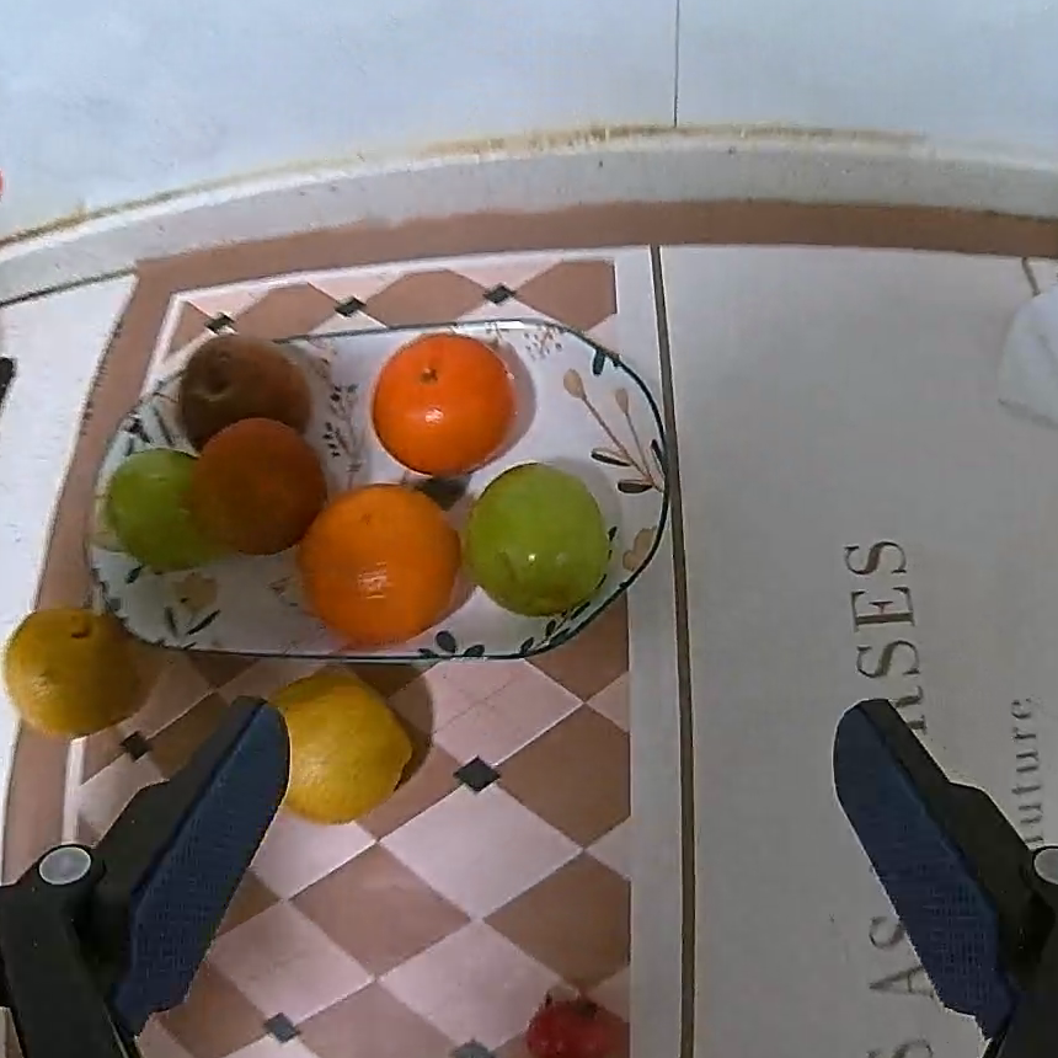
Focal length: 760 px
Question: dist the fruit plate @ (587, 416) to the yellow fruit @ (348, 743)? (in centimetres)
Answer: ~17.4 cm

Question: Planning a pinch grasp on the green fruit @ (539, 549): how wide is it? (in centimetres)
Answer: ~5.5 cm

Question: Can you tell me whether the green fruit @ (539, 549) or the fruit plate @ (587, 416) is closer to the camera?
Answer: The green fruit

